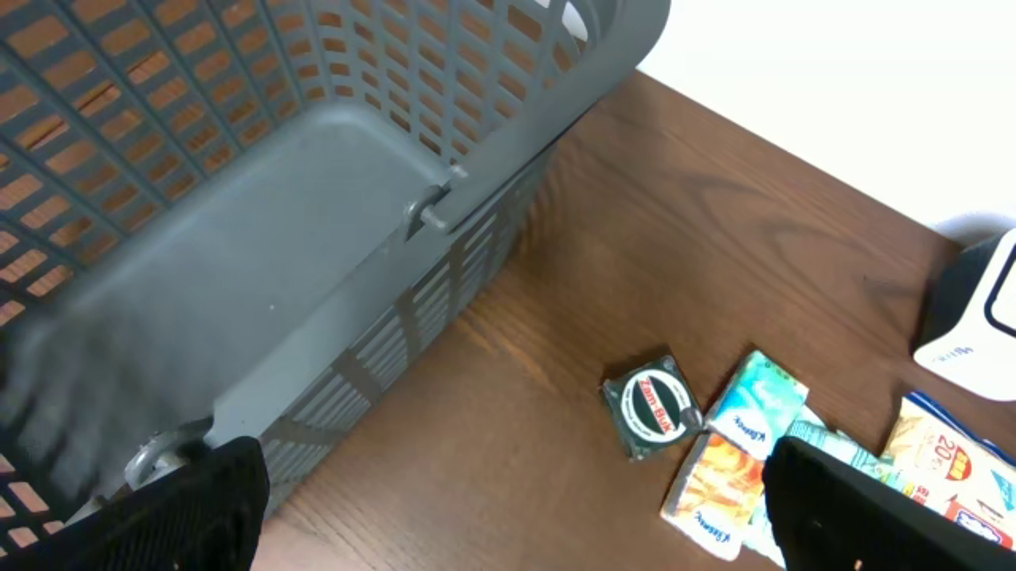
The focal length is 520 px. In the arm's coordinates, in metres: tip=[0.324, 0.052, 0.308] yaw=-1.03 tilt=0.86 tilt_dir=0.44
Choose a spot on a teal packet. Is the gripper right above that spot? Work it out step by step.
Teal packet: at (756, 410)
Going straight down, the gripper lands at: (461, 495)
Offset right in the picture ≈ 0.224 m
Offset up in the picture ≈ 0.063 m
Picture right, in the arm's axes = (cos(yaw), sin(yaw)) = (cos(-1.03), sin(-1.03)) = (0.515, -0.857)
Picture up, in the arm's axes = (-sin(yaw), cos(yaw)) = (0.857, 0.515)
Move = offset right * picture right + offset up * picture up = 0.224 * (0.515, -0.857) + 0.063 * (0.857, 0.515) = (0.169, -0.160) m
New position = tip + move = (0.324, 0.052) + (0.169, -0.160) = (0.493, -0.108) m
Distance to move = sqrt(0.169^2 + (-0.160)^2) = 0.233 m
Lined up (within 0.02 m)? 0.233 >= 0.02, so no
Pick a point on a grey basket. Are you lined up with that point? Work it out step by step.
Grey basket: at (273, 153)
Going straight down, the gripper lands at: (461, 495)
Offset right in the picture ≈ -0.177 m
Offset up in the picture ≈ 0.277 m
Picture right, in the arm's axes = (cos(yaw), sin(yaw)) = (cos(-1.03), sin(-1.03)) = (0.515, -0.857)
Picture up, in the arm's axes = (-sin(yaw), cos(yaw)) = (0.857, 0.515)
Move = offset right * picture right + offset up * picture up = -0.177 * (0.515, -0.857) + 0.277 * (0.857, 0.515) = (0.146, 0.294) m
New position = tip + move = (0.324, 0.052) + (0.146, 0.294) = (0.470, 0.346) m
Distance to move = sqrt(0.146^2 + 0.294^2) = 0.328 m
Lined up (within 0.02 m)? 0.328 >= 0.02, so no
